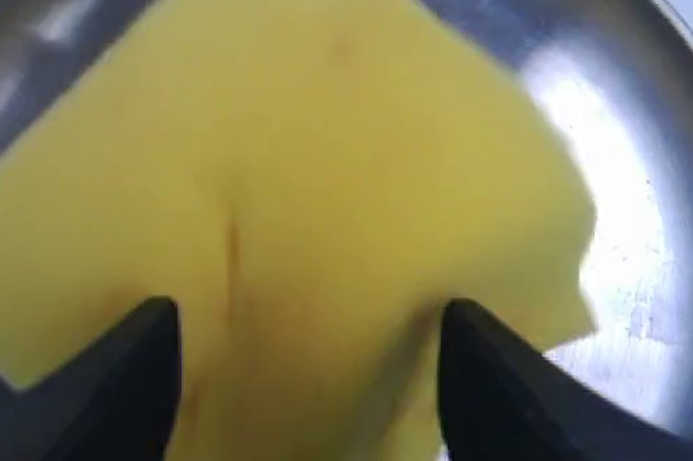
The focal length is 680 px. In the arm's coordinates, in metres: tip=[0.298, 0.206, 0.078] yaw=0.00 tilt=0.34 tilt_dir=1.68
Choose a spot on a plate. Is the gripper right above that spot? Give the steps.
Plate: at (656, 82)
Spot straight below the gripper: (311, 307)
Offset right in the image ~ 0.095 m
Offset up in the image ~ 0.065 m
Image right, in the arm's axes = (cos(yaw), sin(yaw)) = (cos(0.00), sin(0.00)) = (1.000, 0.000)
Image up, in the arm's axes = (-sin(yaw), cos(yaw)) = (0.000, 1.000)
Move = offset right * image right + offset up * image up = 0.095 * (1.000, 0.000) + 0.065 * (0.000, 1.000) = (0.095, 0.065) m
New position = tip + move = (0.298, 0.206) + (0.095, 0.065) = (0.393, 0.271) m
Distance to move = sqrt(0.095**2 + 0.065**2) = 0.115 m
Lined up (within 0.02 m)? 0.115 >= 0.02, so no
